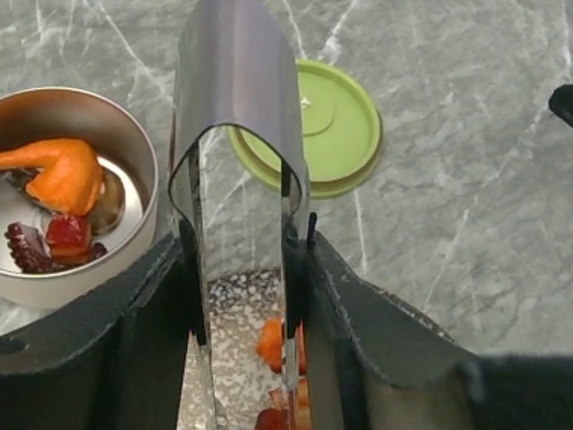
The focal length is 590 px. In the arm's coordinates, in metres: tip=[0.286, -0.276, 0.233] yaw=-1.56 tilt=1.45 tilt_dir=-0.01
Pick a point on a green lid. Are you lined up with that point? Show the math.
Green lid: at (339, 114)
Where the gripper would land if lowered vertically: (180, 404)
Offset right in the picture ≈ 0.095 m
Offset up in the picture ≈ 0.205 m
Picture right, in the arm's axes = (cos(yaw), sin(yaw)) = (cos(-1.56), sin(-1.56)) = (0.011, -1.000)
Picture up, in the arm's axes = (-sin(yaw), cos(yaw)) = (1.000, 0.011)
Move = offset right * picture right + offset up * picture up = 0.095 * (0.011, -1.000) + 0.205 * (1.000, 0.011) = (0.206, -0.093) m
Target = tip + move = (0.286, -0.276) + (0.206, -0.093) = (0.492, -0.369) m
Length of the move = sqrt(0.206^2 + (-0.093)^2) = 0.226 m
Lined up (within 0.02 m)? 0.226 >= 0.02, so no
